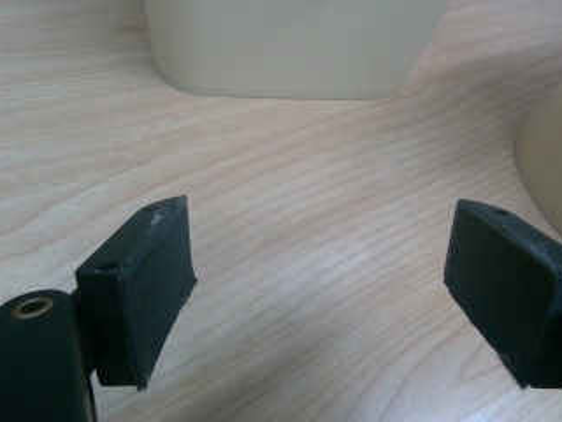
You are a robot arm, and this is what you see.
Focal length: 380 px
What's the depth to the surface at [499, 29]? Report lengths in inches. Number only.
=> 11.3
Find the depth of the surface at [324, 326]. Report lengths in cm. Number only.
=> 13.6
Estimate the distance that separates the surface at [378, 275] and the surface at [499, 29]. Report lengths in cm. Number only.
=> 25.0
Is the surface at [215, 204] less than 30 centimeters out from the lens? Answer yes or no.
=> Yes
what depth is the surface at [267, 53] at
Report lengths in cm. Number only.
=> 17.4
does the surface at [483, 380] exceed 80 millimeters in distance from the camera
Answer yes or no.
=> Yes
